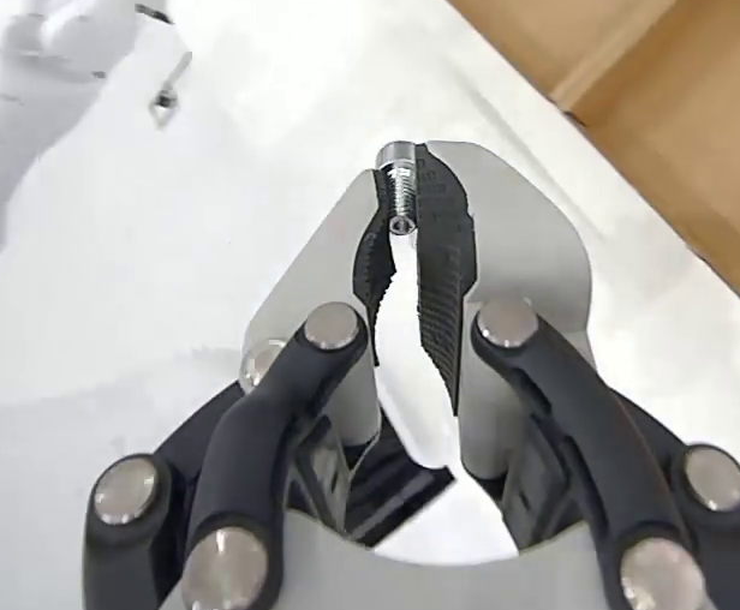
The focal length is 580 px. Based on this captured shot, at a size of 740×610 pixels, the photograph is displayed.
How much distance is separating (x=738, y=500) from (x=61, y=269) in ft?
8.375

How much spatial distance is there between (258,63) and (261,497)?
2.217ft

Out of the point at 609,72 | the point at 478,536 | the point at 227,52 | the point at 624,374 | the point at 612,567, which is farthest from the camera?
the point at 478,536

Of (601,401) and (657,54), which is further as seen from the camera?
(657,54)

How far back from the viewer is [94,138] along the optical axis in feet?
7.248

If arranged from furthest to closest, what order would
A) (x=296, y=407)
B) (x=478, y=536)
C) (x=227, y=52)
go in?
(x=478, y=536) → (x=227, y=52) → (x=296, y=407)

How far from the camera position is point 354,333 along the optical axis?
89 millimetres

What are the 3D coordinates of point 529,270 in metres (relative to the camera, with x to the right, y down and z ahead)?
(0.026, -0.005, 0.097)

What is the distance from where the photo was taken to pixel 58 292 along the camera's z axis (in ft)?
7.624

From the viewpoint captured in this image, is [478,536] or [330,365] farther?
[478,536]

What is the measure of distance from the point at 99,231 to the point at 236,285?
2.432ft

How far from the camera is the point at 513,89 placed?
1.558 feet

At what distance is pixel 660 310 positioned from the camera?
1.380 feet

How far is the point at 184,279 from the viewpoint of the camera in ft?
6.238

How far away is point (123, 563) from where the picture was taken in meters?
0.074

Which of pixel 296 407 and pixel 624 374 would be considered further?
pixel 624 374

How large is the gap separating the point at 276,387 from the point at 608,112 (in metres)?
0.425

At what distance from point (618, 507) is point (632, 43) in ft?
1.258

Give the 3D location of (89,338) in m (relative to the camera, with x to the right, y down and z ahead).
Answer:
(-0.986, 0.105, 2.209)

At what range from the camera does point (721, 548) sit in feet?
0.215

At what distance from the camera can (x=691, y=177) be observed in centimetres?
39.7

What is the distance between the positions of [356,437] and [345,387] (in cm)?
1.2

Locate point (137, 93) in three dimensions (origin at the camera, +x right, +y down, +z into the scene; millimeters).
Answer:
(-850, -748, 2069)
